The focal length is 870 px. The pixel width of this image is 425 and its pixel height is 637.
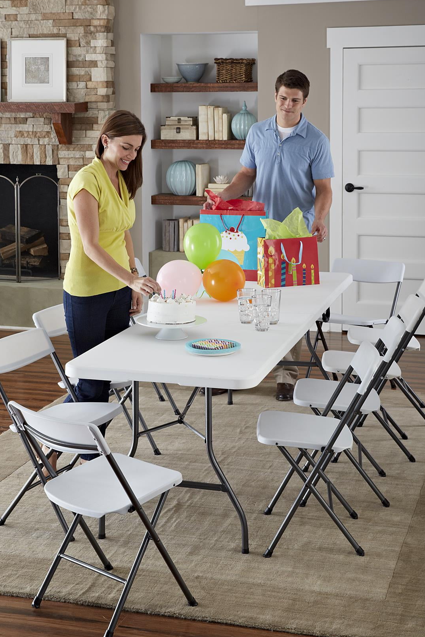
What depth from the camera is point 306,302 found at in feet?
12.7

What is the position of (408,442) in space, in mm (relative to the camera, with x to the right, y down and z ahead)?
(993, 630, 4420)

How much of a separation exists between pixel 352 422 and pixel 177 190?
3970mm

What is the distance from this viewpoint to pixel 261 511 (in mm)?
3593

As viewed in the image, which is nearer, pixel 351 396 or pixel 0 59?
pixel 351 396

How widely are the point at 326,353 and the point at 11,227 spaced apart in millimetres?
4017

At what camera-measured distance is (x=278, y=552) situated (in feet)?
10.6

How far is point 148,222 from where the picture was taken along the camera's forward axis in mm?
7311

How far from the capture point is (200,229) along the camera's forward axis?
3.98 m

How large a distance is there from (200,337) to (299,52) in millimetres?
3973

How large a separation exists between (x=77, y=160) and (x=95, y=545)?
179 inches

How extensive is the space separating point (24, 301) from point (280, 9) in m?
3.04

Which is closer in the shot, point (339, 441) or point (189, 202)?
point (339, 441)

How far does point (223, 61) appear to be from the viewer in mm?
7010

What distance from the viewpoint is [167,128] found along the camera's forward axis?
7198 millimetres

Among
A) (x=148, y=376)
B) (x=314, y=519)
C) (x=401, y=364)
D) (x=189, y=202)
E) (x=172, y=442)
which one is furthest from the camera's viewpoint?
(x=189, y=202)

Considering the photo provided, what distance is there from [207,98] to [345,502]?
4.70 metres

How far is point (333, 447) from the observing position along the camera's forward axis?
10.4ft

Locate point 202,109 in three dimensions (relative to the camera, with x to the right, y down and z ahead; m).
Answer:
(-0.08, -1.70, 7.09)

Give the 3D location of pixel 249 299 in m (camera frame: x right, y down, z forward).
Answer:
(0.15, -0.07, 3.49)

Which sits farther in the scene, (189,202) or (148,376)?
(189,202)

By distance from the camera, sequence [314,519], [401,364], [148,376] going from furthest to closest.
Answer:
1. [401,364]
2. [314,519]
3. [148,376]

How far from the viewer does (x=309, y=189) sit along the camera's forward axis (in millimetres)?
4983
